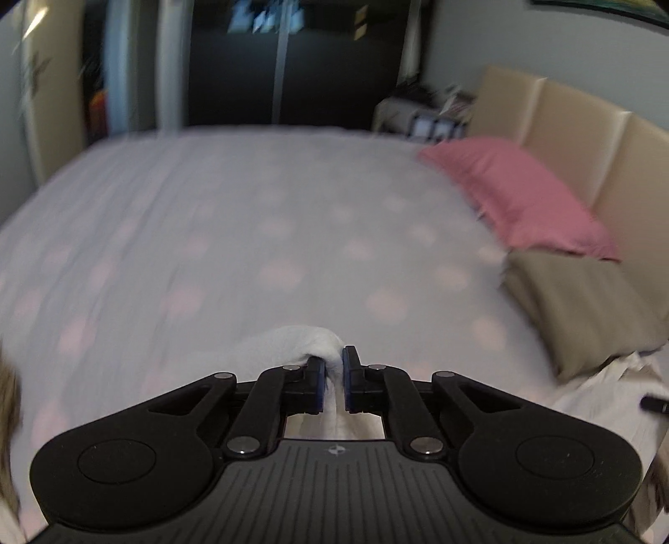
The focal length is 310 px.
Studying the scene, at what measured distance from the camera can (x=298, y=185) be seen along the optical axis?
32.53 inches

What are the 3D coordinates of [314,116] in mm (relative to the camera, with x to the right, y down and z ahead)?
(-180, -1198, 2098)

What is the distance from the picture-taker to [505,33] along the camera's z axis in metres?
1.13

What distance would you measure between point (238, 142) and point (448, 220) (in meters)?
0.84

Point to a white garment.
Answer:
(293,341)

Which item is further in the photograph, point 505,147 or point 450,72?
point 450,72

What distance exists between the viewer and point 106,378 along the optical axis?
0.32m

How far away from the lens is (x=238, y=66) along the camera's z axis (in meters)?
1.76

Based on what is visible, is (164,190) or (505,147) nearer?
(164,190)

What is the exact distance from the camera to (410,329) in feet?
1.56

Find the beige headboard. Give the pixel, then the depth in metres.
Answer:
[586, 126], 0.781 metres

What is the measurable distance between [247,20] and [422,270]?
2170 millimetres

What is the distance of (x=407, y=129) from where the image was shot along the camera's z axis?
1595 millimetres

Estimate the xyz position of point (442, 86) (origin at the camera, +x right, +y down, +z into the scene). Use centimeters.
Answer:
(74.1, -136.4, 184.5)

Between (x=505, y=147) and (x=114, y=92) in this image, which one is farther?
(x=114, y=92)

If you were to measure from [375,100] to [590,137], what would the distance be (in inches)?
66.29

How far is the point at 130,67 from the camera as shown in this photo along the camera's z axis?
7.290 feet

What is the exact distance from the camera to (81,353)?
0.33 meters

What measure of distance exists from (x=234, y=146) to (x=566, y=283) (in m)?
1.12
